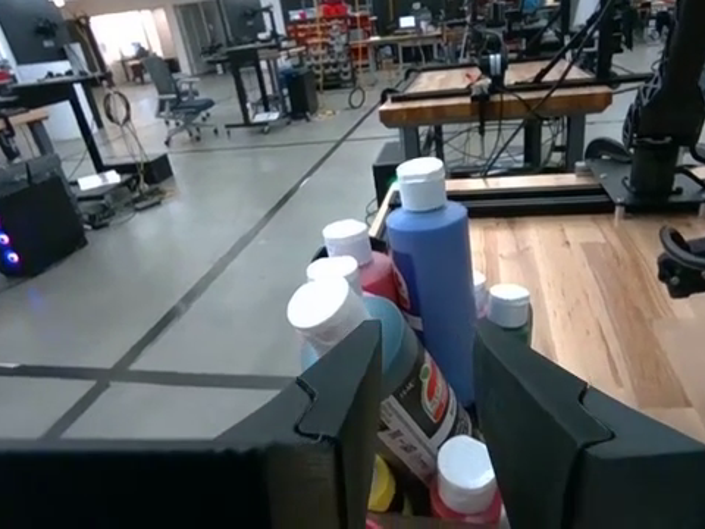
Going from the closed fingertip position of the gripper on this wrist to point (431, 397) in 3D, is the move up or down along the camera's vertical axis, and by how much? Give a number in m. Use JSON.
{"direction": "down", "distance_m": 0.040}

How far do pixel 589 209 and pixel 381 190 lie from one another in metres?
1.786

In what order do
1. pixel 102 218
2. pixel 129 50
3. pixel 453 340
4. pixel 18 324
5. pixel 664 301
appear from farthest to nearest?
pixel 129 50 → pixel 102 218 → pixel 18 324 → pixel 664 301 → pixel 453 340

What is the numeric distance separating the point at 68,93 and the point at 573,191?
406.9cm

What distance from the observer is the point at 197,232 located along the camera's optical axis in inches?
129.68

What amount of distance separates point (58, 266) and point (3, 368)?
112.6 cm

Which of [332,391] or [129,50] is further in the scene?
[129,50]

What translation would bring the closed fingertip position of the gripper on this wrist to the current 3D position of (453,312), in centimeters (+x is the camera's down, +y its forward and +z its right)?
(1.0, 18.3, 4.3)

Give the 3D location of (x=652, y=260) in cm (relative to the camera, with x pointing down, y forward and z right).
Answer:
(-0.4, 52.0, 34.7)

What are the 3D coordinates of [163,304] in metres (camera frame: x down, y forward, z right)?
(0.203, 2.465, -0.939)

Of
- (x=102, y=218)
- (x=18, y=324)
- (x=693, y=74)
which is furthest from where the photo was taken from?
(x=102, y=218)

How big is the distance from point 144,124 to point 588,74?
5488 mm

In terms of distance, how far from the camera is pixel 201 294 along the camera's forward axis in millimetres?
2500

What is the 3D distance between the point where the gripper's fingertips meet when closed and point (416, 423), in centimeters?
11.4

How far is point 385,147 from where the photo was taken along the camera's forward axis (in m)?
2.606

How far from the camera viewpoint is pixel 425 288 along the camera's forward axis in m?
0.283

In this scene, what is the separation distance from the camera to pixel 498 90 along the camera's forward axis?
1.613 metres

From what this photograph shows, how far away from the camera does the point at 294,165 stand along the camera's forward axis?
4485mm

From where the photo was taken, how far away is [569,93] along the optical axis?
1.538 meters

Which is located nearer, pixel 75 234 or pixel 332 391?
pixel 332 391

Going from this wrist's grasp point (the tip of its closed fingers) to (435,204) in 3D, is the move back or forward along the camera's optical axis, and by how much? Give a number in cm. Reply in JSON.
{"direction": "forward", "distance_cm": 16.5}

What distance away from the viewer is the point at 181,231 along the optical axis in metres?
3.364

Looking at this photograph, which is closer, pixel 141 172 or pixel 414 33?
pixel 141 172

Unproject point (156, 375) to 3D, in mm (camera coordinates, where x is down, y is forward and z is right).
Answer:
(440, 1944, -771)

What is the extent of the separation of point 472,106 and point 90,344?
193.5 cm

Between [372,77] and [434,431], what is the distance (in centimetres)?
723.4

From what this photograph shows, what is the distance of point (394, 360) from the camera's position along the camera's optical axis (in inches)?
7.54
